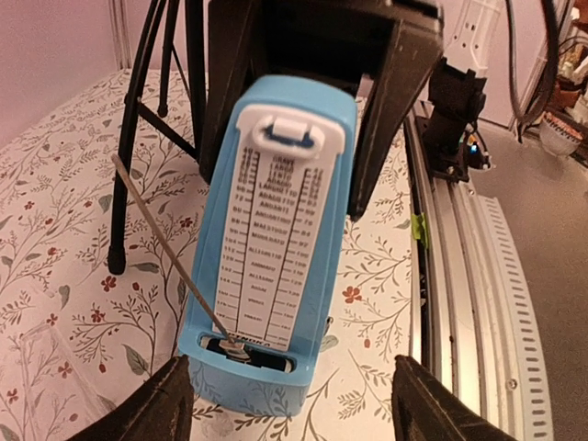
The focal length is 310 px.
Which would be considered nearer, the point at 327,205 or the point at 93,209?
the point at 327,205

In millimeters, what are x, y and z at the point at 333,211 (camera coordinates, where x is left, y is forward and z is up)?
(-14, 106, 2)

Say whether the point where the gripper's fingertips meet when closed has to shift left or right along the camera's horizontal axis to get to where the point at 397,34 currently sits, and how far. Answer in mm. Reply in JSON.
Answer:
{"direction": "right", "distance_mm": 40}

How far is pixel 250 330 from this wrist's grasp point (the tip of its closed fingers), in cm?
6.1

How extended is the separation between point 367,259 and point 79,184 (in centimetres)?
37.3

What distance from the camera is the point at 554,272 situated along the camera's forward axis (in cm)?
30.6

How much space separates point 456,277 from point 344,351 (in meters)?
0.151

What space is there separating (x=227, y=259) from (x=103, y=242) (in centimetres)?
23.8

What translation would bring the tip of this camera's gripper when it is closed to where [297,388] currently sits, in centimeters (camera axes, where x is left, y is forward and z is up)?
(-0.3, 6.5, -4.5)

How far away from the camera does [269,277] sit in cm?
12.7

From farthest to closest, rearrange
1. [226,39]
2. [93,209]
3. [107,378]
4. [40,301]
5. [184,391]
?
[93,209] → [40,301] → [107,378] → [226,39] → [184,391]

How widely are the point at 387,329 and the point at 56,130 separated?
0.612 meters

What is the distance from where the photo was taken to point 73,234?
292 millimetres

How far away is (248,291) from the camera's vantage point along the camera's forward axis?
0.443ft

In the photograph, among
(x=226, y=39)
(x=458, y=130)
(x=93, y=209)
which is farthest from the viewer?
(x=458, y=130)

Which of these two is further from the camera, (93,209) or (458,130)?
(458,130)

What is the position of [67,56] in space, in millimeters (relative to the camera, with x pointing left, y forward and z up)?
(505, 516, 360)

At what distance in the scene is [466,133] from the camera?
0.498 m

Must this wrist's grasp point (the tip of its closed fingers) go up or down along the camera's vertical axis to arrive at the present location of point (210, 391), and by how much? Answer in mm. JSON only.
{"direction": "down", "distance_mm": 65}

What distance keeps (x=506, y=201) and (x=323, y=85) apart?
43.9 centimetres

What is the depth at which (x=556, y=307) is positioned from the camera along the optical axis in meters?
0.267

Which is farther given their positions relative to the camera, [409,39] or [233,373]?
[233,373]

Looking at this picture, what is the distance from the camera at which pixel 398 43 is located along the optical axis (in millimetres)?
101

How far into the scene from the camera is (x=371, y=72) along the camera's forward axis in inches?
5.57

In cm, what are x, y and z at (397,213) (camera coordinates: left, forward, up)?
(-12.7, 36.1, 0.3)

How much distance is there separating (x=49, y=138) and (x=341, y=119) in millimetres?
574

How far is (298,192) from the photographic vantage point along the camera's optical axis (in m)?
0.102
